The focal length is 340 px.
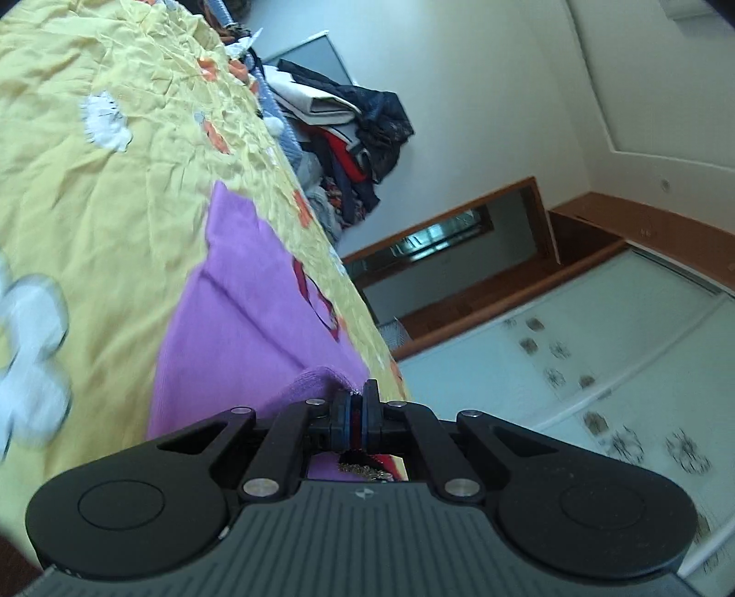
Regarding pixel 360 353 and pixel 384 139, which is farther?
pixel 384 139

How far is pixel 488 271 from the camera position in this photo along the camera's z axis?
3.419 meters

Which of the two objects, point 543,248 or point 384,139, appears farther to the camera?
point 543,248

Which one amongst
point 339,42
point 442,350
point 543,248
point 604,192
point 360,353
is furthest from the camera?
point 543,248

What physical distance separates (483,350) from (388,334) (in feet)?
2.453

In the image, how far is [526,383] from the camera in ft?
4.304

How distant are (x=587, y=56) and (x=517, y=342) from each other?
2.247 metres

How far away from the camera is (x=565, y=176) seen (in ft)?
8.326

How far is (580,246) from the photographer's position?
2366 millimetres

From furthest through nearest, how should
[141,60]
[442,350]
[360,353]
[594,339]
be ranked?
[442,350] → [594,339] → [360,353] → [141,60]

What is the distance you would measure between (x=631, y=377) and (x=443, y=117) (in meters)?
2.249

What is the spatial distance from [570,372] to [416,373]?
80.0 cm

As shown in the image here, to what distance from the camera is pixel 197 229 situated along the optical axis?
1.007 ft

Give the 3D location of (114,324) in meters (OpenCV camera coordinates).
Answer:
(-0.152, 0.010, 0.170)

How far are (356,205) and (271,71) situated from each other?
1149mm

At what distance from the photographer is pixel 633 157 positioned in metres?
1.789

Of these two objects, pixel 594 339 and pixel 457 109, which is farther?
pixel 457 109

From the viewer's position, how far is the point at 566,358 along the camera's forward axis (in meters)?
1.295

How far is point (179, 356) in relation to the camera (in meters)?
0.218

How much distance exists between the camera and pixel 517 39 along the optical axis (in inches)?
79.78

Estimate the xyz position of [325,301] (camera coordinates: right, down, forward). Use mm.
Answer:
(-67, -12, 625)

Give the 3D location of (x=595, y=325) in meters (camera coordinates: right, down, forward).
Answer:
(1.091, 0.082, 1.338)

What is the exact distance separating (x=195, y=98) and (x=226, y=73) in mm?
241
